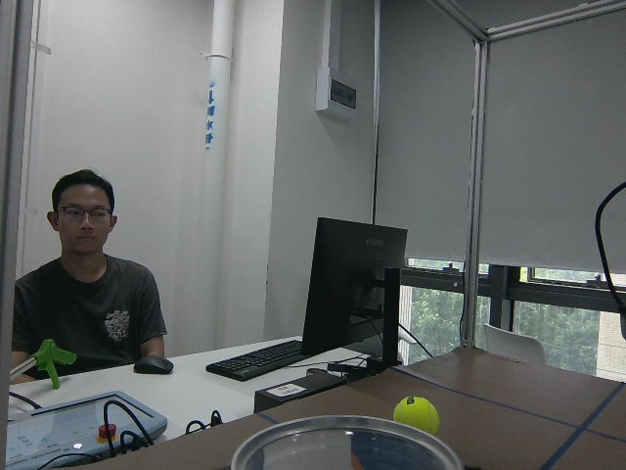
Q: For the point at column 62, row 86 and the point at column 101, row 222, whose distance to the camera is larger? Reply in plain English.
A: Looking at the point at column 62, row 86 and the point at column 101, row 222, the one further back is the point at column 62, row 86.
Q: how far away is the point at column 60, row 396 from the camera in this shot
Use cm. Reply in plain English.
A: The depth of the point at column 60, row 396 is 103 centimeters.
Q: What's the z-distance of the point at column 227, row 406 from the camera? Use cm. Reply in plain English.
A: Along the camera's viewing axis, the point at column 227, row 406 is 103 centimeters out.
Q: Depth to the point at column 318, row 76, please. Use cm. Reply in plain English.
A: The point at column 318, row 76 is at a depth of 261 centimeters.
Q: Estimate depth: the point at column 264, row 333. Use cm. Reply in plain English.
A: In camera coordinates, the point at column 264, row 333 has a depth of 239 centimeters.
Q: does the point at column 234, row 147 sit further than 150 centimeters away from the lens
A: yes
